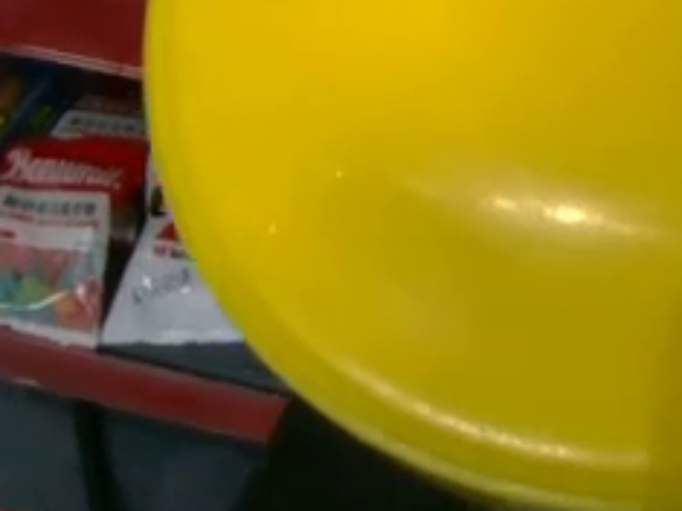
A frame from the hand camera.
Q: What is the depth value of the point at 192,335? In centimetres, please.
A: Approx. 77.5 centimetres.
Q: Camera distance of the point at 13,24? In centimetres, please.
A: Approx. 41.8 centimetres.
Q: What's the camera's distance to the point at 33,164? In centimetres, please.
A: Approx. 84.8 centimetres.
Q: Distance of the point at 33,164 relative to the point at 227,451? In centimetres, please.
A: Approx. 45.0 centimetres.
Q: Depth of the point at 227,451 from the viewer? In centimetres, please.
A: Approx. 116.3 centimetres.
